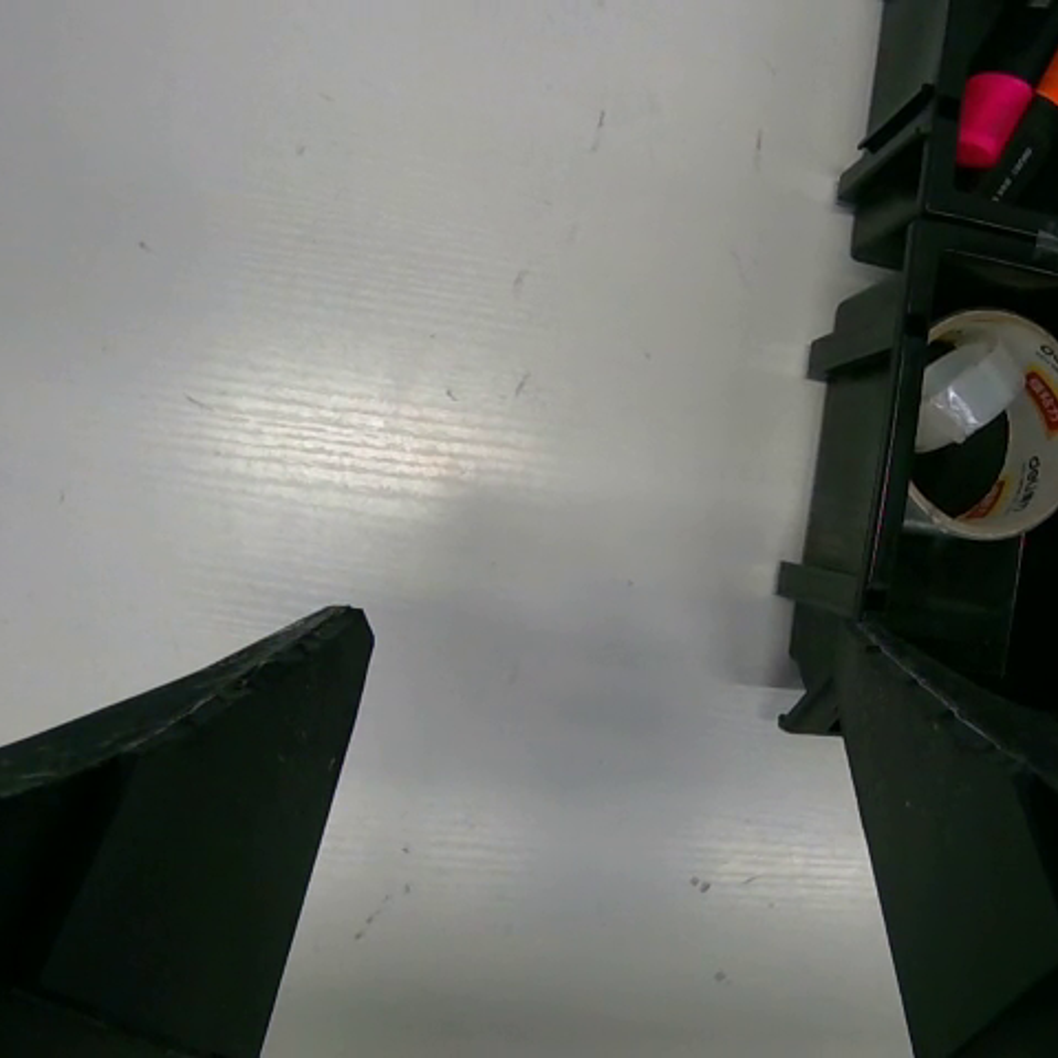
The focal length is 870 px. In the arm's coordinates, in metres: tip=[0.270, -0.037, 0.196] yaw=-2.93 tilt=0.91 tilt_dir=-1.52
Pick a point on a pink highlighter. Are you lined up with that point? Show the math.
Pink highlighter: pixel (1023, 38)
Going straight down, the gripper lands at: (516, 583)
Offset right in the image ≈ 0.199 m
Offset up in the image ≈ 0.220 m
Image right, in the arm's axes = (cos(yaw), sin(yaw)) = (cos(-2.93), sin(-2.93)) = (-0.978, -0.210)
Image up, in the arm's axes = (-sin(yaw), cos(yaw)) = (0.210, -0.978)
Move = offset right * image right + offset up * image up = 0.199 * (-0.978, -0.210) + 0.220 * (0.210, -0.978) = (-0.148, -0.257) m
Target = tip + move = (0.270, -0.037) + (-0.148, -0.257) = (0.122, -0.294) m
Length of the move = sqrt((-0.148)^2 + (-0.257)^2) = 0.297 m
Lined up (within 0.02 m)? 0.297 >= 0.02, so no
